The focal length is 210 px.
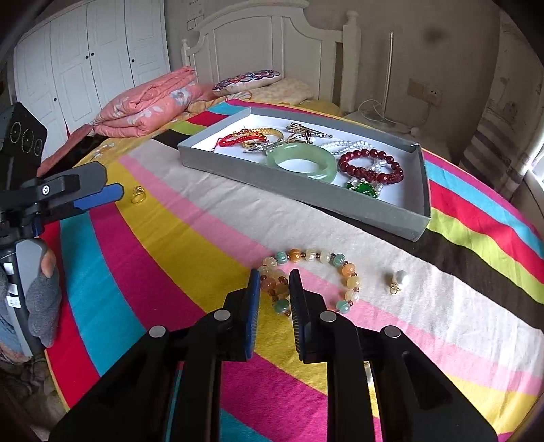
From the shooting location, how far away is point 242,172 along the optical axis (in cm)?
21.0

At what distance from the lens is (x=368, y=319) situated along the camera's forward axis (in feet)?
0.39

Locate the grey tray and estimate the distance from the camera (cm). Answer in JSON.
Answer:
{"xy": [412, 224], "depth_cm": 14.7}

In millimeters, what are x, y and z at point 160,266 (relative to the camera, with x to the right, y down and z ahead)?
(-95, 35, 155)

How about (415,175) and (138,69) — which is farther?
(138,69)

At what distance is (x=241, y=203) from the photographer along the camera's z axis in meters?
0.20

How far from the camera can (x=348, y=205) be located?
0.17 metres

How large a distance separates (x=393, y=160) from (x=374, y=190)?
0.07m

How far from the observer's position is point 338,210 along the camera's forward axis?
0.597 feet

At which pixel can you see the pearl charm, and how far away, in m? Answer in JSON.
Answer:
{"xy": [397, 281], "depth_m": 0.129}

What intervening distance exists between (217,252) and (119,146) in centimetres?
111.0

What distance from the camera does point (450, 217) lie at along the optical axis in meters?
0.18

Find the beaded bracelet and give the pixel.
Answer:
(307, 275)

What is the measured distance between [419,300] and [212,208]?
0.20 meters

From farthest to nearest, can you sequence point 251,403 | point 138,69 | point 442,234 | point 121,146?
point 138,69 → point 121,146 → point 442,234 → point 251,403

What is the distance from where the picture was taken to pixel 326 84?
3.018ft

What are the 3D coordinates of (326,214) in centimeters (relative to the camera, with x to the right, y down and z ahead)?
(4.8, -0.9, 18.8)

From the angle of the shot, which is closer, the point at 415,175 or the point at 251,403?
the point at 251,403

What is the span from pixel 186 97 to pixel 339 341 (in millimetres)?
1323

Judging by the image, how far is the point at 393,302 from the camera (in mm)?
126
